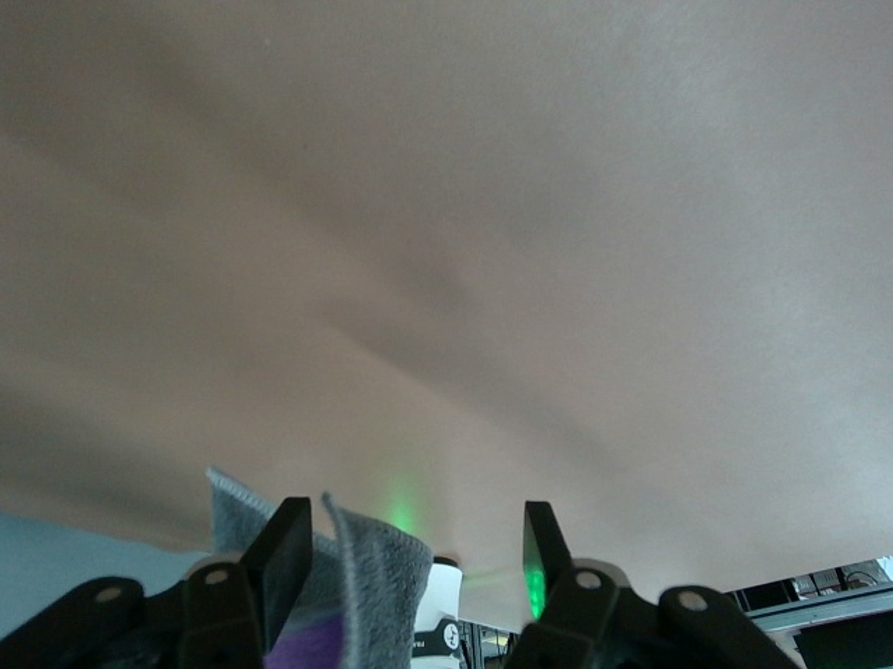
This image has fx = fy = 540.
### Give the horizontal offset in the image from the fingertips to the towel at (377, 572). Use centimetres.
Left: 1.4 centimetres.

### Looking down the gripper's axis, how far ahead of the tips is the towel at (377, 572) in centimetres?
~1.3 centimetres.

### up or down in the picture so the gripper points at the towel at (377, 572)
Down.

